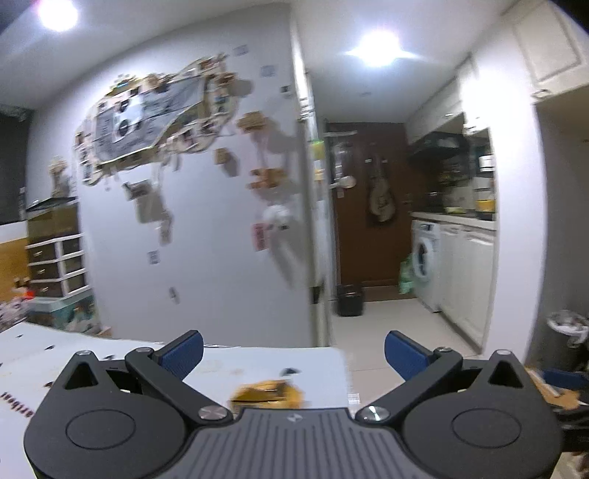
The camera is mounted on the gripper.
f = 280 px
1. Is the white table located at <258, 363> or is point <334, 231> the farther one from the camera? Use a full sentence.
Between point <334, 231> and the white table located at <258, 363>, the one that lies farther from the camera is point <334, 231>.
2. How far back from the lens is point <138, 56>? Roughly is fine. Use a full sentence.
From the lens, point <138, 56> is about 34 inches away.
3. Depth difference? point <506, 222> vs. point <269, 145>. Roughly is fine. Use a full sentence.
The front-to-back separation from point <269, 145> back to point <506, 222> is 7 inches.
